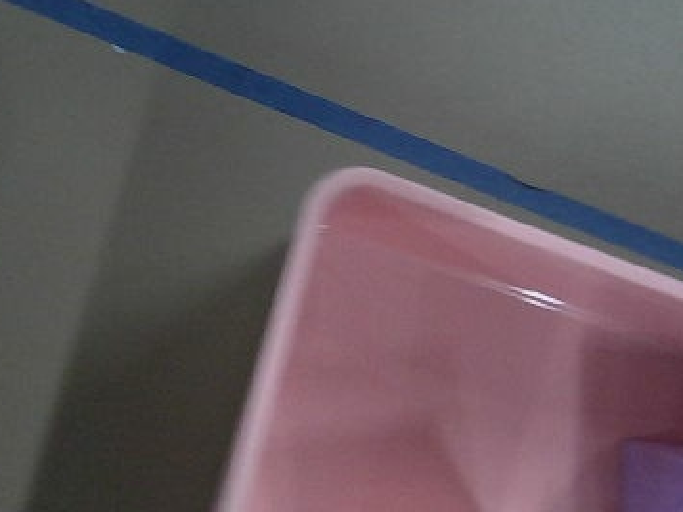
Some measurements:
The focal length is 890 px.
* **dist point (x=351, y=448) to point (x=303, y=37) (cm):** 15.0
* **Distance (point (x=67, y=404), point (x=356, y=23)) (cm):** 17.1
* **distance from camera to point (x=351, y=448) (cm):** 31.9
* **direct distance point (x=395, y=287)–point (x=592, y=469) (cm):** 10.2
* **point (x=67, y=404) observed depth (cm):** 30.5
